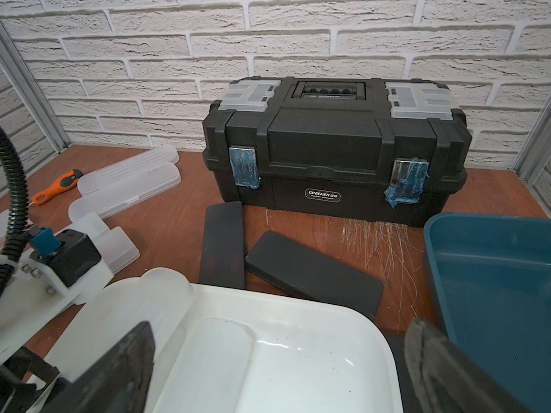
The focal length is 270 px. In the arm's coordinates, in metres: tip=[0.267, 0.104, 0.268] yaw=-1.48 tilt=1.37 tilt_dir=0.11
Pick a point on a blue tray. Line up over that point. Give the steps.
Blue tray: pixel (451, 239)
Going straight down, the gripper lands: below the image
Offset right in the image ≈ 0.237 m
Offset up in the image ≈ 0.225 m
Image right, in the arm's axes = (cos(yaw), sin(yaw)) = (cos(-1.48), sin(-1.48)) = (0.091, -0.996)
Image up, in the arm's axes = (-sin(yaw), cos(yaw)) = (0.996, 0.091)
Move = offset right × image right + offset up × image up = 0.237 × (0.091, -0.996) + 0.225 × (0.996, 0.091) = (0.246, -0.216) m
Goal = tip + move = (0.267, 0.104) + (0.246, -0.216) = (0.513, -0.112) m
Length of the move = √(0.246² + (-0.216)²) = 0.327 m
Lined up to begin with (within 0.02 m)? 0.327 ≥ 0.02, so no
